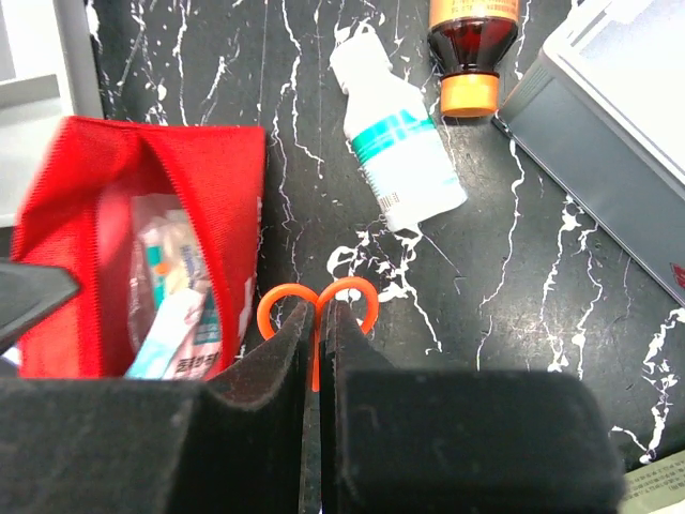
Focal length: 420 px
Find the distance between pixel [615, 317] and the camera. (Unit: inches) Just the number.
9.4
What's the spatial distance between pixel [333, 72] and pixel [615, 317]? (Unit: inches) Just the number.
8.6
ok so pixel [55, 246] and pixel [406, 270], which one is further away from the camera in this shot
pixel [406, 270]
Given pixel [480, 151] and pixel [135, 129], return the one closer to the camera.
pixel [135, 129]
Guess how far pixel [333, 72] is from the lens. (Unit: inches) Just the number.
9.9
